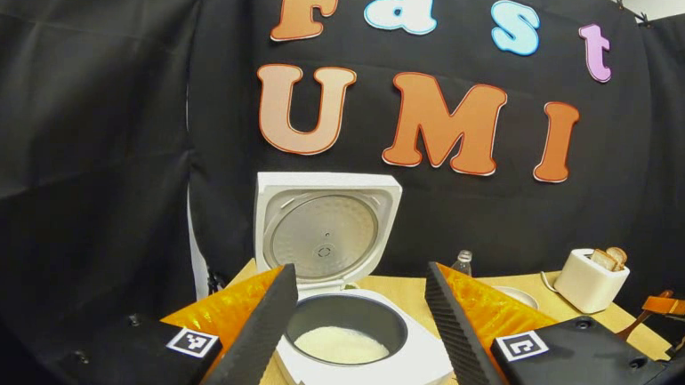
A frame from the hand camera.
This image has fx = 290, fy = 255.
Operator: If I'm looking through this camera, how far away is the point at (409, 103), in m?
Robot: Roughly 0.771 metres.
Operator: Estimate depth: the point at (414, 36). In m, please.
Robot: It's about 0.720 metres away.
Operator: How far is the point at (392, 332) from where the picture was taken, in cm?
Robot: The camera is 44.7 centimetres from the point at (392, 332).
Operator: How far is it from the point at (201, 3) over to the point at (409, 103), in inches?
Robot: Best guess: 34.4 inches.
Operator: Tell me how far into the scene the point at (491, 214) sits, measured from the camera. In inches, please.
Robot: Somewhere near 32.9 inches.
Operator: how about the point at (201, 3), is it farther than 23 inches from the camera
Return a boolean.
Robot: true
